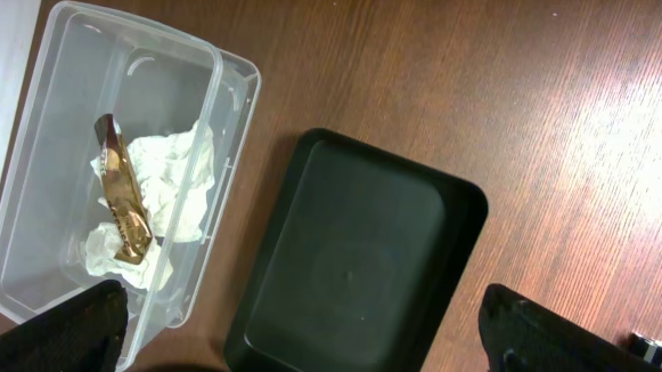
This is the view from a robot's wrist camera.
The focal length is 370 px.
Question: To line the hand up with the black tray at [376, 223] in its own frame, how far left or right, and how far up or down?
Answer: 7.7 centimetres to the right and 14.2 centimetres down

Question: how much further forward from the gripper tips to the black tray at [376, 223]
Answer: about 25.4 centimetres

